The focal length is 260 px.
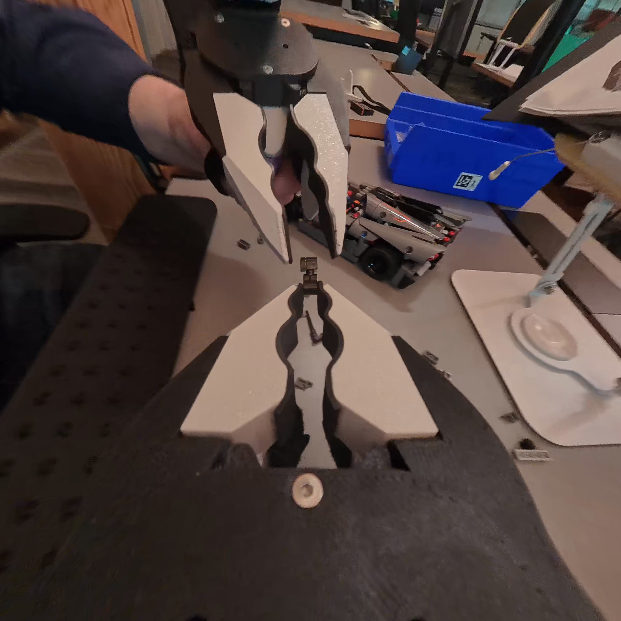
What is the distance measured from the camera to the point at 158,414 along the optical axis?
67mm

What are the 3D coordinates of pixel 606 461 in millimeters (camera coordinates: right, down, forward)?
(268, 136, 235)

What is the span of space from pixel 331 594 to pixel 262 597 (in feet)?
0.03

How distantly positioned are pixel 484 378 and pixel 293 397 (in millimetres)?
273

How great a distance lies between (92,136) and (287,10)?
1.64 m

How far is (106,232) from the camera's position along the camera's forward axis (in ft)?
2.31

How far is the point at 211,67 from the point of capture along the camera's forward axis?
0.15m

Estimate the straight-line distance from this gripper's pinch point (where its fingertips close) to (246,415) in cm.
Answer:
9.7

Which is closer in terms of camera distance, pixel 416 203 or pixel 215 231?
pixel 416 203

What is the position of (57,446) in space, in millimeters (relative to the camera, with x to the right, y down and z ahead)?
(-164, 88, 169)

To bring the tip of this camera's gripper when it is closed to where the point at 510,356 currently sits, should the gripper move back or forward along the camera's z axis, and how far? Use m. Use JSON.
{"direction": "forward", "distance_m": 0.137}

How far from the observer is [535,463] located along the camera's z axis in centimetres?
22.6

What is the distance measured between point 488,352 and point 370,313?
0.14 metres

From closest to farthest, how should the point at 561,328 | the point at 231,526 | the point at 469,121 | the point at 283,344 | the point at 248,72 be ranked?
the point at 231,526 < the point at 283,344 < the point at 248,72 < the point at 561,328 < the point at 469,121

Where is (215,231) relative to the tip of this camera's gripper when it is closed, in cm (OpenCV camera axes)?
(-12.9, -9.2, 20.1)

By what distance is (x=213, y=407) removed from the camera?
0.07 m

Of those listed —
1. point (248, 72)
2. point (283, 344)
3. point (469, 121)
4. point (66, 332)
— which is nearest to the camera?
point (283, 344)

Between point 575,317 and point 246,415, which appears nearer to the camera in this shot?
point 246,415

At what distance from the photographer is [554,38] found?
0.70 meters

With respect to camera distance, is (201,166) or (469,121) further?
(469,121)

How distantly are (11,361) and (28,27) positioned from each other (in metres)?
0.33

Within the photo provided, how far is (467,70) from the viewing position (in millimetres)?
4106

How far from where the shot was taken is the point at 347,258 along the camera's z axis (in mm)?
356

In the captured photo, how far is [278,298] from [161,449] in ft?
0.23

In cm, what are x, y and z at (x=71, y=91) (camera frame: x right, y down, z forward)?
(-23.9, -21.9, 26.1)

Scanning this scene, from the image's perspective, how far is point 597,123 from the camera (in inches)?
8.97

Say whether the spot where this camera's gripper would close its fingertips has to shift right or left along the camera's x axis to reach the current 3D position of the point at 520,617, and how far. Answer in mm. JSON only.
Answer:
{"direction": "right", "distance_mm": 29}
